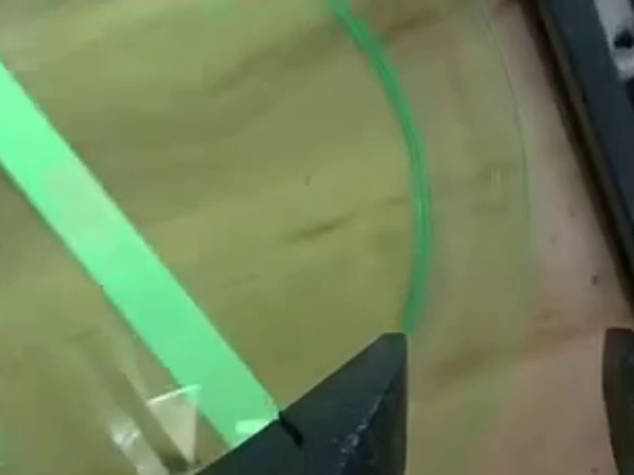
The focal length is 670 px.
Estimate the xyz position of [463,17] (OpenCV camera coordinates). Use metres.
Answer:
(0.028, -0.042, 0.125)

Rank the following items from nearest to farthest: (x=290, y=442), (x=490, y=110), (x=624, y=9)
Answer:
(x=290, y=442), (x=624, y=9), (x=490, y=110)

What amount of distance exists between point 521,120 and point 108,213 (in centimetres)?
8.1

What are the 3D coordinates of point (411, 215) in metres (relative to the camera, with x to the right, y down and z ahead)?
(0.018, -0.004, 0.127)

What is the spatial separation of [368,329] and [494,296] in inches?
0.97

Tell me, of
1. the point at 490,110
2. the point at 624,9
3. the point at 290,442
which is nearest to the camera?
the point at 290,442

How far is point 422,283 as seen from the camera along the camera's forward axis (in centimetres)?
12.6

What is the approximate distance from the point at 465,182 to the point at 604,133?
30 mm

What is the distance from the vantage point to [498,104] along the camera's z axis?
4.88 inches

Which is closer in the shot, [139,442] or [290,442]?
[290,442]

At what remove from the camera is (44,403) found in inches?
5.48

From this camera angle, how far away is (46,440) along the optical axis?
0.14 m

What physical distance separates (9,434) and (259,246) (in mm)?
60

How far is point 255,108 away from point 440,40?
3.8 cm

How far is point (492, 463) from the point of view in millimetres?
124

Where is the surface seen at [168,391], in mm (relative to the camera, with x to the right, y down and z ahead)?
(-27, 29, 135)

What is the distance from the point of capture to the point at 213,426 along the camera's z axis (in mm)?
133

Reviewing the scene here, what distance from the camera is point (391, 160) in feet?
0.42

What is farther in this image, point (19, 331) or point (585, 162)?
point (19, 331)

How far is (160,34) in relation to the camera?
0.14m

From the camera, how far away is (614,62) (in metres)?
0.10

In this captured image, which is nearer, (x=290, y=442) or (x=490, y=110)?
(x=290, y=442)

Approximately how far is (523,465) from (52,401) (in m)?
0.09
